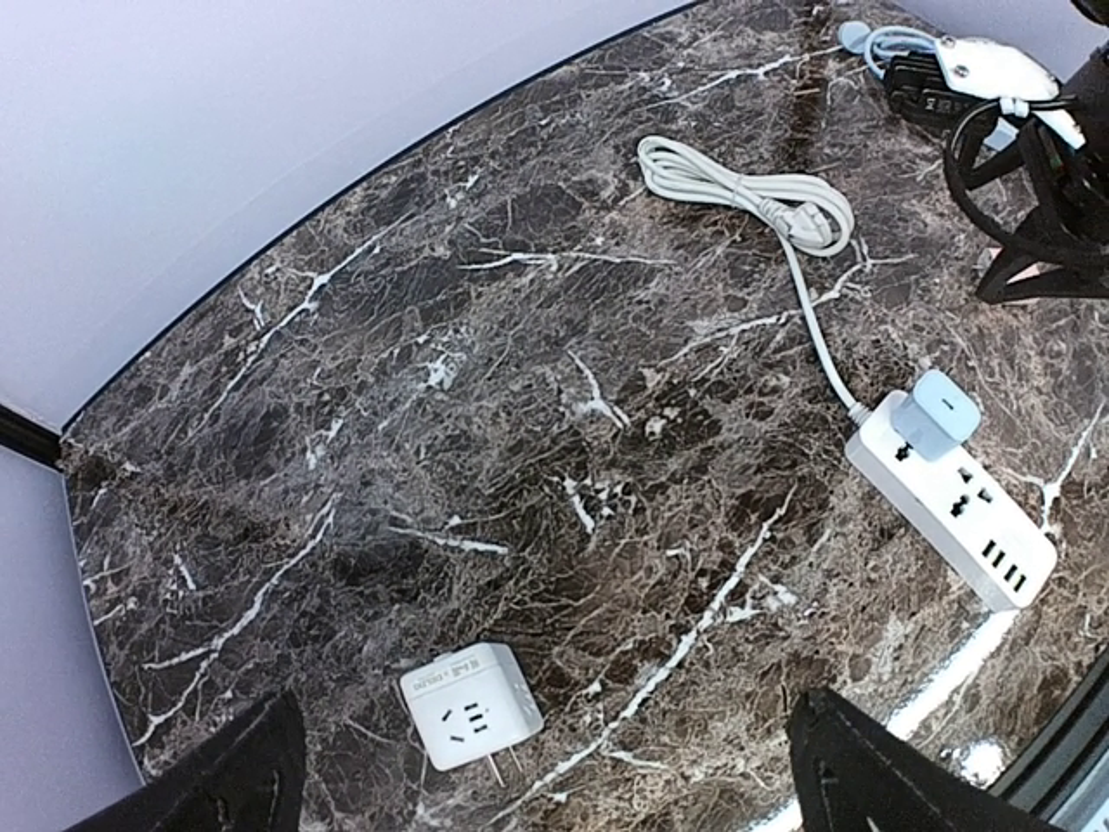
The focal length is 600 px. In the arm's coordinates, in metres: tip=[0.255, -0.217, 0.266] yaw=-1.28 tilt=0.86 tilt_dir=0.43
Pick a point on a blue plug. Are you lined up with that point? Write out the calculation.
Blue plug: pixel (938, 416)
Spot straight below the gripper: (626, 689)
Offset right in the picture ≈ 0.185 m
Offset up in the picture ≈ 0.122 m
Picture right, in the arm's axes = (cos(yaw), sin(yaw)) = (cos(-1.28), sin(-1.28)) = (0.287, -0.958)
Picture up, in the arm's axes = (-sin(yaw), cos(yaw)) = (0.958, 0.287)
Move = offset right * picture right + offset up * picture up = 0.185 * (0.287, -0.958) + 0.122 * (0.958, 0.287) = (0.170, -0.142) m
Target = tip + move = (0.255, -0.217) + (0.170, -0.142) = (0.425, -0.359) m
Length of the move = sqrt(0.170^2 + (-0.142)^2) = 0.222 m
Lined up (within 0.02 m)? 0.222 >= 0.02, so no
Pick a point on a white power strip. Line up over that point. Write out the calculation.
White power strip: pixel (948, 498)
Spot straight below the gripper: (626, 689)
Offset right in the picture ≈ 0.203 m
Offset up in the picture ≈ 0.086 m
Picture right, in the arm's axes = (cos(yaw), sin(yaw)) = (cos(-1.28), sin(-1.28)) = (0.287, -0.958)
Picture up, in the arm's axes = (-sin(yaw), cos(yaw)) = (0.958, 0.287)
Move = offset right * picture right + offset up * picture up = 0.203 * (0.287, -0.958) + 0.086 * (0.958, 0.287) = (0.141, -0.170) m
Target = tip + move = (0.255, -0.217) + (0.141, -0.170) = (0.396, -0.387) m
Length of the move = sqrt(0.141^2 + (-0.170)^2) = 0.221 m
Lined up before the move (within 0.02 m)? 0.221 >= 0.02, so no
